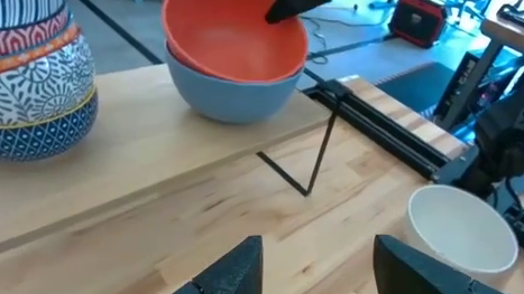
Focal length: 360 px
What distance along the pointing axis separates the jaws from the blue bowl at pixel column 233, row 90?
27.3 cm
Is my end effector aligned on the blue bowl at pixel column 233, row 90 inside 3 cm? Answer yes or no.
no
